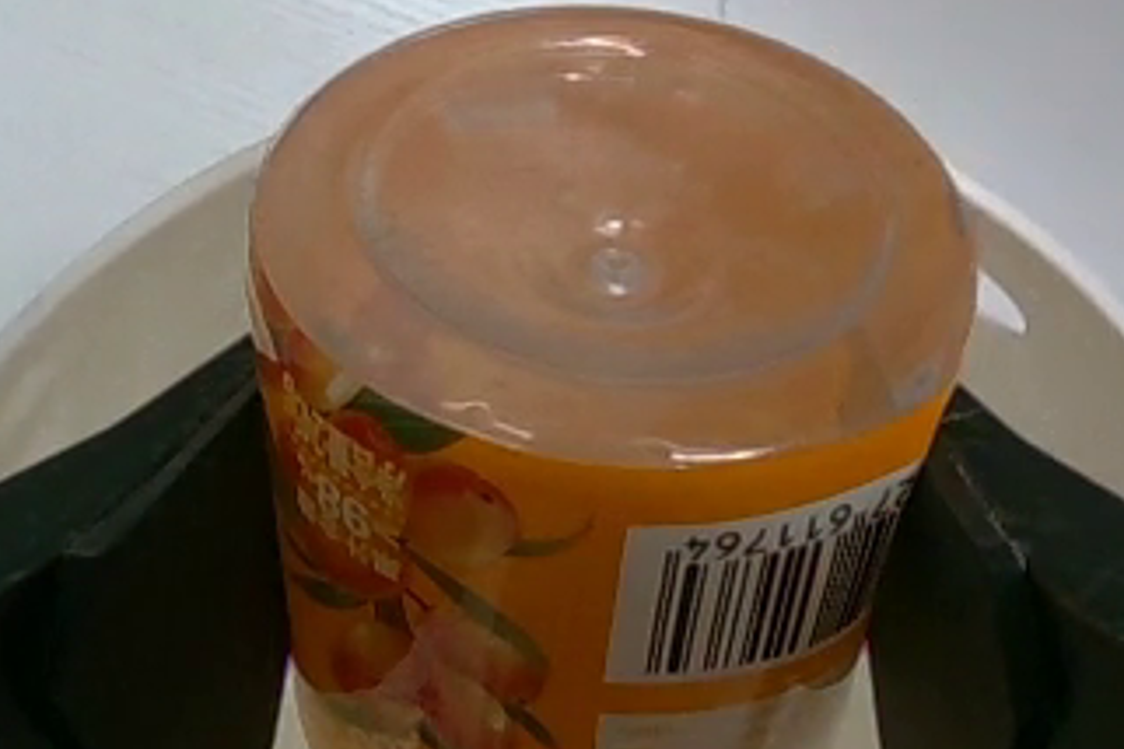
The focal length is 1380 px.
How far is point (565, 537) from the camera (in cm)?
9.4
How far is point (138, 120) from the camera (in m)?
0.399
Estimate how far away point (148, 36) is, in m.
0.401
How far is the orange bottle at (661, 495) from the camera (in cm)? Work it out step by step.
Physical size ≈ 4.9 cm
Endpoints: (278, 495), (905, 495)
Size in the image = 905 − 278 = 627 px
Depth = focal length × physical size ÷ size in the image = 1380 × 4.9 ÷ 627 = 10.8 cm
